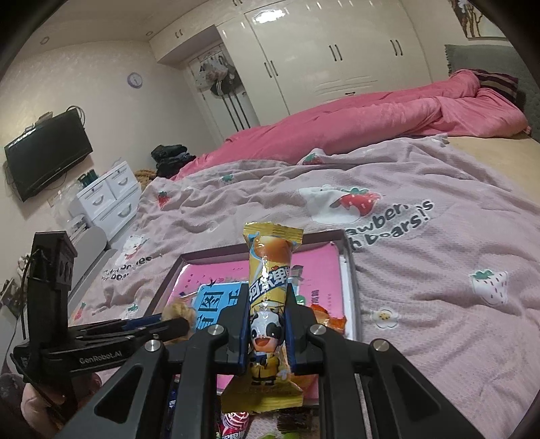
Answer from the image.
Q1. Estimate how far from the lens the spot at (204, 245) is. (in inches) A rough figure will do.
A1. Approx. 17in.

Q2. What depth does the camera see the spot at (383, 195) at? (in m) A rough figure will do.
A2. Approx. 0.31m.

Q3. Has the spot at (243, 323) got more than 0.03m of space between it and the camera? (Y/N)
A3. Y.

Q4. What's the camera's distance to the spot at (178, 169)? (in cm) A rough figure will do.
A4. Approx. 192cm.

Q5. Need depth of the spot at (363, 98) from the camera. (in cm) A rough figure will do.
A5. Approx. 101cm.

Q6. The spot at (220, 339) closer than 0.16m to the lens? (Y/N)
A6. Y.

